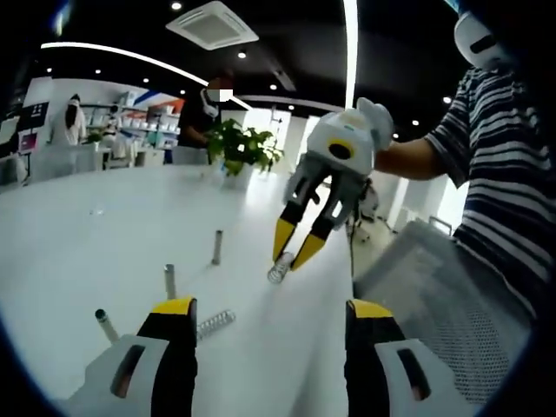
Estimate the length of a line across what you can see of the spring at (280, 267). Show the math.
True size: about 3.8 cm
Edges: (271, 281), (290, 253)
Size in the image = sqrt((290 - 271)^2 + (281 - 253)^2) = 34 px
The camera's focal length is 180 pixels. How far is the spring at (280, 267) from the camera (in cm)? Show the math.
Depth = focal length * true size / size in the image = 180 * 3.8 / 34 = 20.1 cm
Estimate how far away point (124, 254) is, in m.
0.221
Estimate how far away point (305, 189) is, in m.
0.204
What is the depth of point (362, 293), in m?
0.297
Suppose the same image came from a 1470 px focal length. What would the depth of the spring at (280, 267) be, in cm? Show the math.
Depth = focal length * true size / size in the image = 1470 * 3.8 / 34 = 164.3 cm
